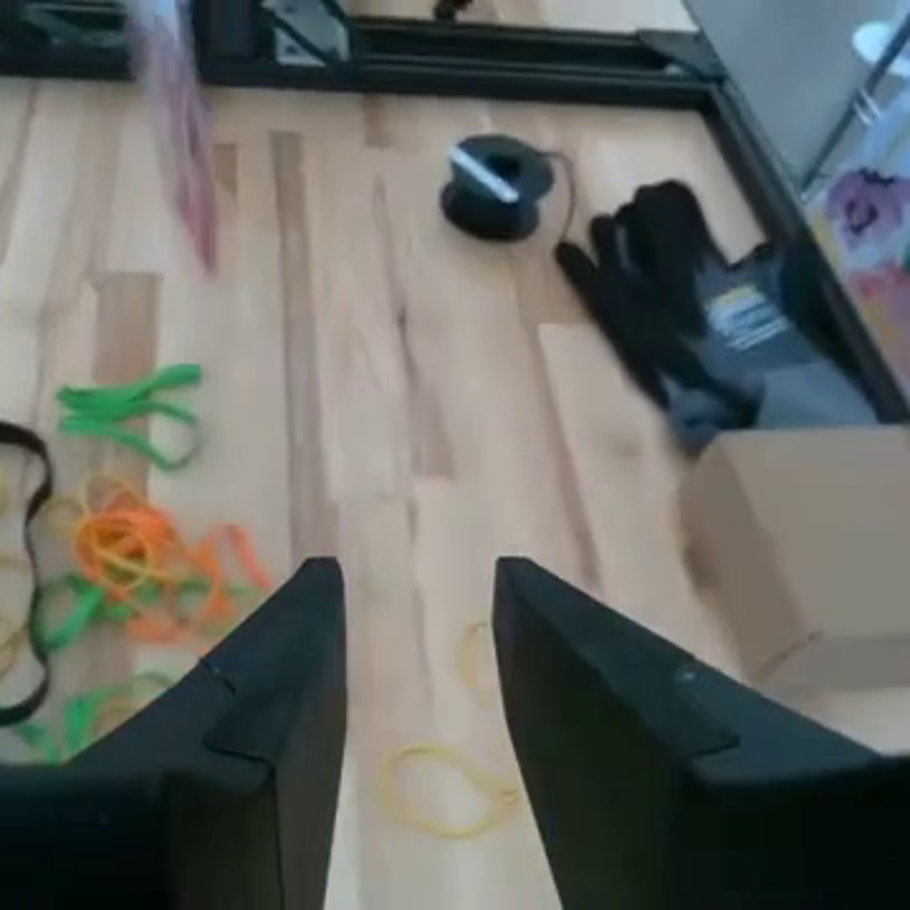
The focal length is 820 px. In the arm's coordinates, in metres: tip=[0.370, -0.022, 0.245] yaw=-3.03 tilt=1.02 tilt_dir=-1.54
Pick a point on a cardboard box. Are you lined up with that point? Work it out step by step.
Cardboard box: pixel (865, 595)
Spot straight below the gripper: (298, 901)
Error right in the picture ≈ 0.234 m
Error up in the picture ≈ 0.112 m
Picture right, in the arm's axes = (cos(yaw), sin(yaw)) = (cos(-3.03), sin(-3.03)) = (-0.994, -0.111)
Picture up, in the arm's axes = (-sin(yaw), cos(yaw)) = (0.111, -0.994)
Move = error right × picture right + error up × picture up = 0.234 × (-0.994, -0.111) + 0.112 × (0.111, -0.994) = (-0.220, -0.137) m
Target = tip + move = (0.370, -0.022) + (-0.220, -0.137) = (0.150, -0.159) m
Distance to move = √((-0.220)² + (-0.137)²) = 0.259 m
Lined up (within 0.02 m)? 0.259 ≥ 0.02, so no
